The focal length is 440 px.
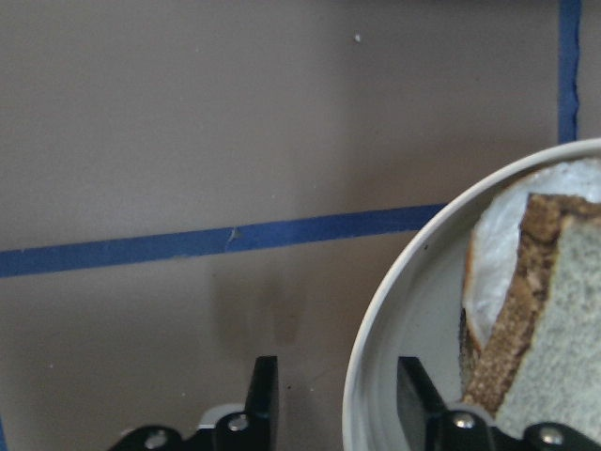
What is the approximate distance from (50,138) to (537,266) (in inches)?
6.53

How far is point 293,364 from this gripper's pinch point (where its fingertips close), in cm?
2.4

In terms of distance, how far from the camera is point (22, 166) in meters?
0.154

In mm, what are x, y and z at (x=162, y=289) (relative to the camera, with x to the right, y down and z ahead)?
(-54, 24, 167)

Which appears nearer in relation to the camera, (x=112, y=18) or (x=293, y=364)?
(x=112, y=18)

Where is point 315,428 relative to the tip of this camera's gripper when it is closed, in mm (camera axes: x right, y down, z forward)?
(-7, 28, 24)

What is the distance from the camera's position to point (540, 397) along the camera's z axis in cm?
14.2

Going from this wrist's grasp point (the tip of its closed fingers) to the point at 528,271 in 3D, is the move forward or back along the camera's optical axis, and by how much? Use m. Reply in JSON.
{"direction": "back", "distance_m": 0.029}

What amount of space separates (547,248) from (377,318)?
0.061 m

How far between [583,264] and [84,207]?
0.165 metres

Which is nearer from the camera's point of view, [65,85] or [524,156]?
[65,85]

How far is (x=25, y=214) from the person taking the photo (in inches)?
6.16

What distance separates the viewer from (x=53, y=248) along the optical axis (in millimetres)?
159

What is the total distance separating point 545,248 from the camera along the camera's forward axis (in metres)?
0.125

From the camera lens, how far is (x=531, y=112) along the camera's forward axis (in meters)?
0.174

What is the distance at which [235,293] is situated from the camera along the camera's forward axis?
0.171 m

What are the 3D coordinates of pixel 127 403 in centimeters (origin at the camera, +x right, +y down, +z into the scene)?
(-7.0, 7.0, 17.2)

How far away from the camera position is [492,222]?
0.501 feet

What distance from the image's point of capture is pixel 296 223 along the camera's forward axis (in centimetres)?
16.9

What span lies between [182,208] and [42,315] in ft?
0.217

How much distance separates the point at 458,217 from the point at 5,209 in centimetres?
16.2

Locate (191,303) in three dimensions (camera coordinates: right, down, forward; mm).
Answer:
(-43, 29, 169)

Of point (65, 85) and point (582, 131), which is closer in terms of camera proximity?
point (65, 85)

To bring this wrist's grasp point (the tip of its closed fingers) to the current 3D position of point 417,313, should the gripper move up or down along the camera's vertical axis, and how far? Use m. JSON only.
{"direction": "up", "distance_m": 0.022}

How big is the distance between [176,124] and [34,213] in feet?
0.198
